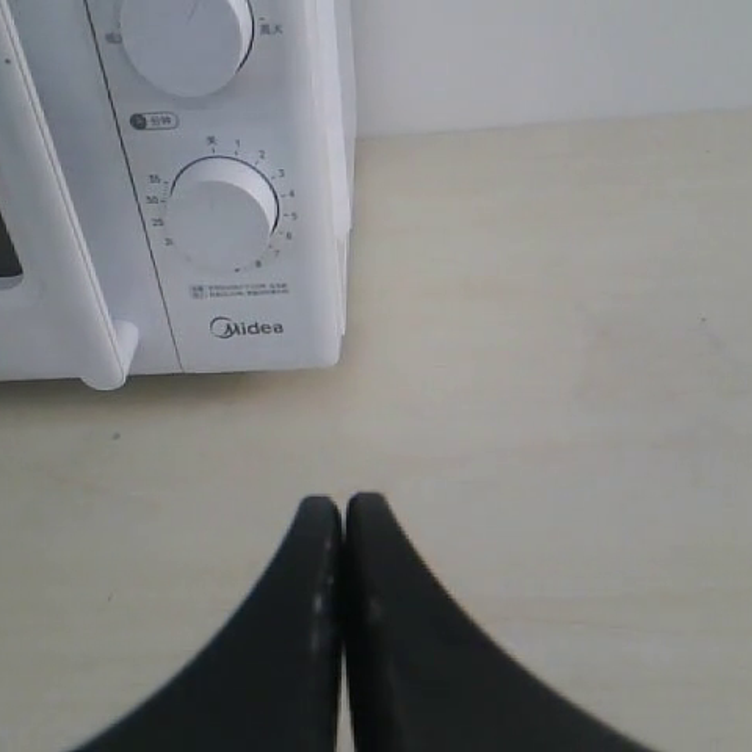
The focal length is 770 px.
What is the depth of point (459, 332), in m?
0.439
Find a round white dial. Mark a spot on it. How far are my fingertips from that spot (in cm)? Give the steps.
Where the fingertips would meet: pixel (339, 547), depth ≈ 12.0 cm
Round white dial: pixel (187, 46), depth ≈ 28.0 cm
Ahead = object depth - fingertip depth = 28.0 - 12.0 = 16.0 cm
Right of the fingertips ≈ -5.6 cm
Down from the fingertips ≈ -13.9 cm
Total distance = √(ahead² + right² + down²) = √(16.0² + (-5.6)² + (-13.9)²) = 21.9 cm
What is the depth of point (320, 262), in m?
0.357
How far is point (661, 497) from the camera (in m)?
0.333
